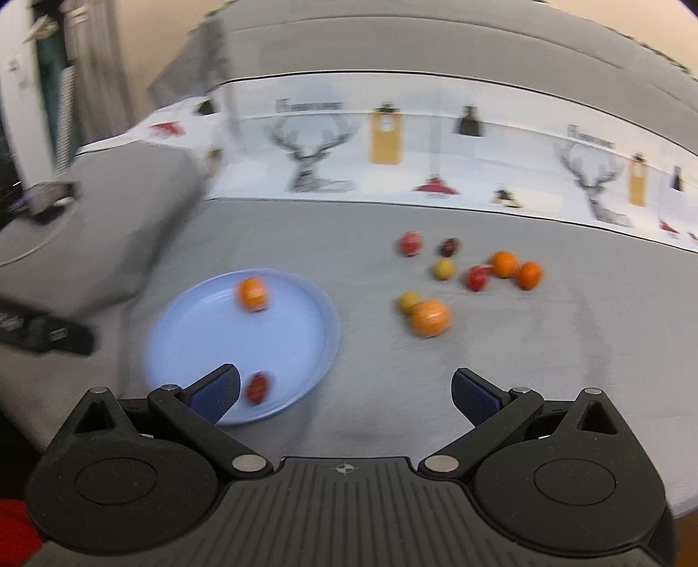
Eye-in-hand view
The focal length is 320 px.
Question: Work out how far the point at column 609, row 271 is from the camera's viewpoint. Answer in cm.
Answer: I'd say 40.4 cm.

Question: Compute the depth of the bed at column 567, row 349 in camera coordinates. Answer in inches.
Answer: It's about 12.2 in away.

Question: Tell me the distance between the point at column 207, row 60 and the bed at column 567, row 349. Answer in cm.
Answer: I'd say 90.2 cm.

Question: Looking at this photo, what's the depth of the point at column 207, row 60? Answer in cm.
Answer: Approximately 58.5 cm.

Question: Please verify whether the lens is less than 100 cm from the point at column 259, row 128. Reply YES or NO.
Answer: YES

